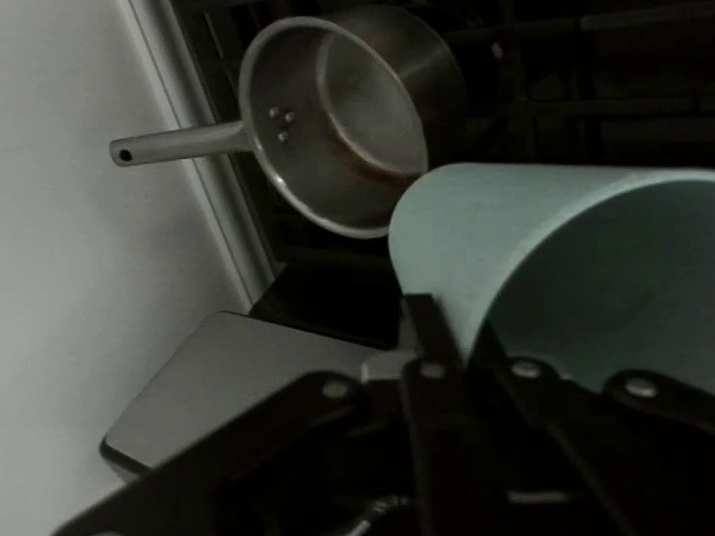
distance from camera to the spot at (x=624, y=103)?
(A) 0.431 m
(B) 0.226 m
A
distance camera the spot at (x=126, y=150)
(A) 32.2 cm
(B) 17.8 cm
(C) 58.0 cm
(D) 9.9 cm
C
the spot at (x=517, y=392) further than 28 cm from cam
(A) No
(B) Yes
A
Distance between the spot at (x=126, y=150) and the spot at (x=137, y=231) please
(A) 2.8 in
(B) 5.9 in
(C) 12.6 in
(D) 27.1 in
B
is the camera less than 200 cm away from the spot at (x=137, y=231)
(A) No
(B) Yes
B
